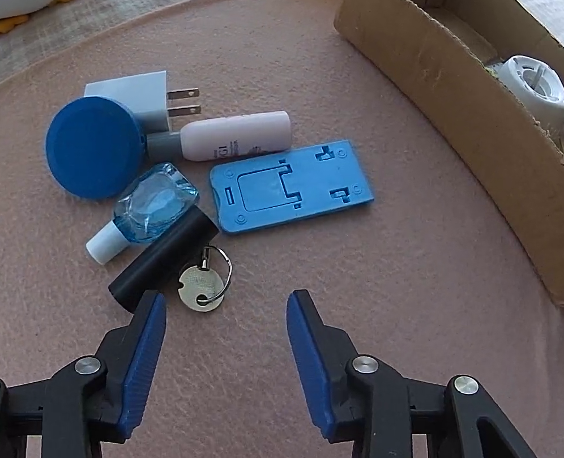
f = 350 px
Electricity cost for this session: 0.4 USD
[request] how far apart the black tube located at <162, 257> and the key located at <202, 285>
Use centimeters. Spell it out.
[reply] two centimetres
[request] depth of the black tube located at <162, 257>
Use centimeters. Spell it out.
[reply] thirteen centimetres
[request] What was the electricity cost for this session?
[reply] 0.4 USD
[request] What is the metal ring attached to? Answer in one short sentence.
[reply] The metal ring is attached to a key.
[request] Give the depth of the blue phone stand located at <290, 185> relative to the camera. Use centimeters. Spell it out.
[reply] seventeen centimetres
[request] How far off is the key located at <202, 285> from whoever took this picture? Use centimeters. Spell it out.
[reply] fourteen centimetres
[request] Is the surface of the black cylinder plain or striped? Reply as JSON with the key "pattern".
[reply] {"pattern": "plain"}
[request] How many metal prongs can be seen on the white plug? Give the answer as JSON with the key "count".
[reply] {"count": 2}
